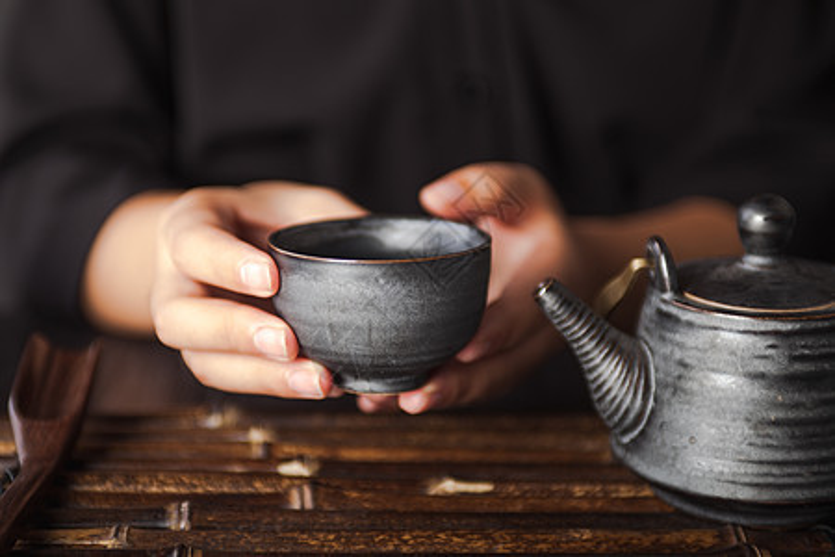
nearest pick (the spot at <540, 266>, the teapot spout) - The teapot spout.
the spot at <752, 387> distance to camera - 43.3 cm.
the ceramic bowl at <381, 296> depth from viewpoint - 43.7 cm.
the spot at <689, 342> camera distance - 44.3 cm.
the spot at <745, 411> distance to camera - 43.5 cm.
